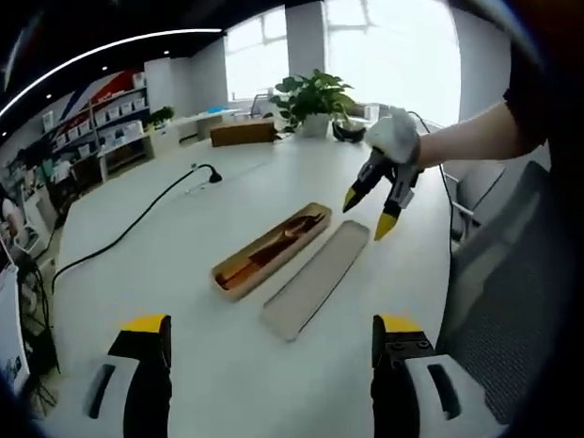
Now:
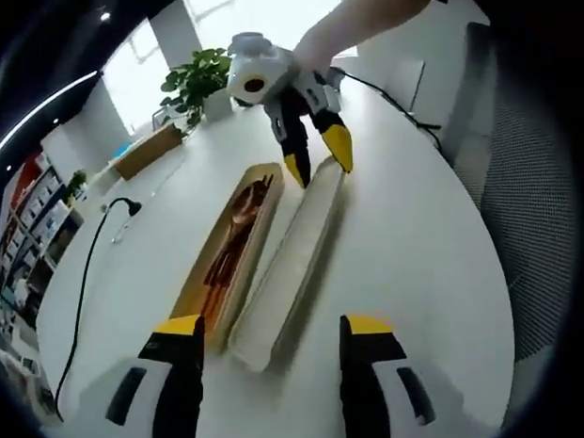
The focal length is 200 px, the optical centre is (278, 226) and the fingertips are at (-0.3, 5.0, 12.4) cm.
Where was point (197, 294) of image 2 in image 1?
[240, 261]
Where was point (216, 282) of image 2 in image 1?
[255, 261]
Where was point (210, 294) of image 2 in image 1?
[248, 265]
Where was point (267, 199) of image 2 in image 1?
[312, 231]
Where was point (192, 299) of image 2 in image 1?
[235, 263]
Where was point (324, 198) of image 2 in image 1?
[343, 250]
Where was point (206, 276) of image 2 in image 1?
[252, 254]
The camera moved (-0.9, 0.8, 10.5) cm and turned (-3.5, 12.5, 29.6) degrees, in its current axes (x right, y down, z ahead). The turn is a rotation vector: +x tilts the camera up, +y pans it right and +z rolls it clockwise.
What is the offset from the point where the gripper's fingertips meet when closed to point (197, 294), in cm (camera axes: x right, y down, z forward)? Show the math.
In image 1: (240, 261)
Lens distortion: too large to triangulate
Depth by eye ≈ 16.5 cm
Right of the camera ≈ -7.4 cm
Down from the camera ≈ 6.2 cm
Offset = (right, down, depth) − fingertips = (-7.4, 6.2, 16.5) − (-0.3, 5.0, 12.4) = (-7.1, 1.2, 4.1) cm
Would closing now pinch that exact spot? no
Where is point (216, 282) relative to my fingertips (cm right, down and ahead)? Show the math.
In image 1: (255, 261)
Lens distortion: too large to triangulate
Depth by eye ≈ 17.1 cm
Right of the camera ≈ -5.6 cm
Down from the camera ≈ 5.1 cm
Offset = (right, down, depth) − fingertips = (-5.6, 5.1, 17.1) − (-0.3, 5.0, 12.4) = (-5.3, 0.1, 4.7) cm
Would closing now pinch that exact spot? no
